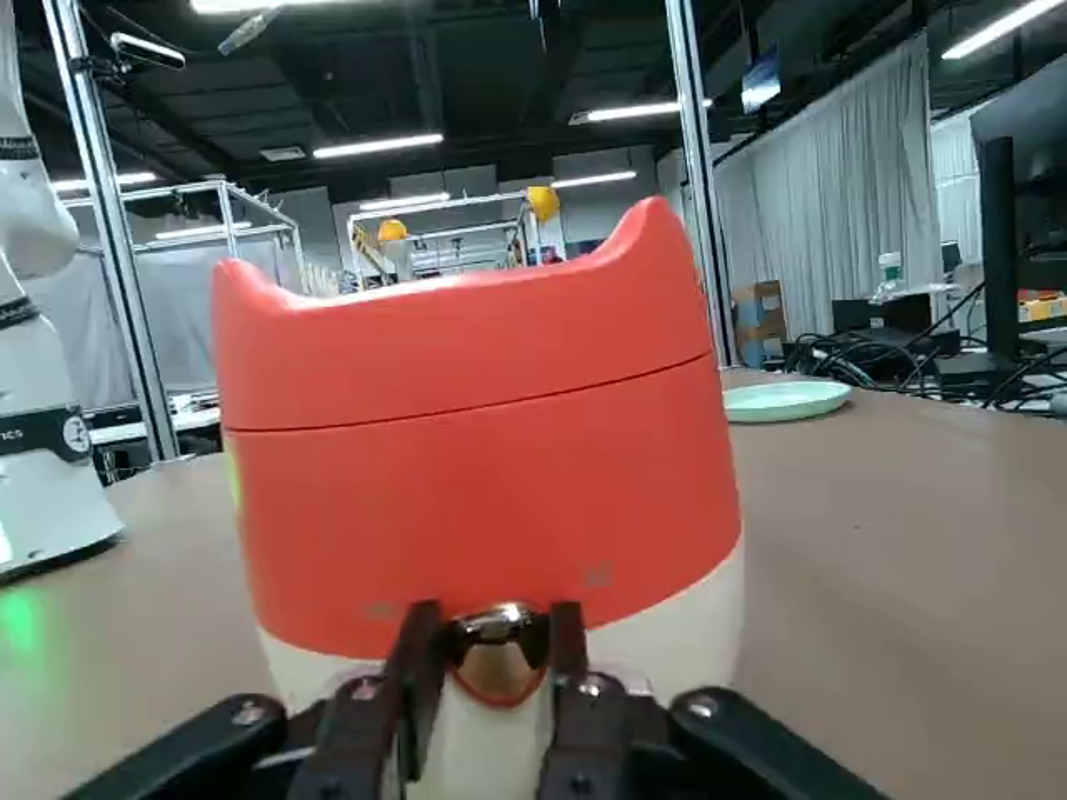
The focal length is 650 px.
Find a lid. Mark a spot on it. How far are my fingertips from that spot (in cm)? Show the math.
Where the fingertips would meet: pixel (500, 629), depth ≈ 15.6 cm
Lid: pixel (460, 342), depth ≈ 15.3 cm
Ahead = object depth - fingertip depth = 15.3 - 15.6 = -0.3 cm
Right of the fingertips ≈ -0.9 cm
Down from the fingertips ≈ -6.9 cm
Straight-line distance = sqrt(ahead^2 + right^2 + down^2) = sqrt((-0.3)^2 + (-0.9)^2 + (-6.9)^2) = 7.0 cm
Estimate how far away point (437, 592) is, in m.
0.160
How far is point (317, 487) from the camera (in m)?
0.162
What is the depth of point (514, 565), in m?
0.161
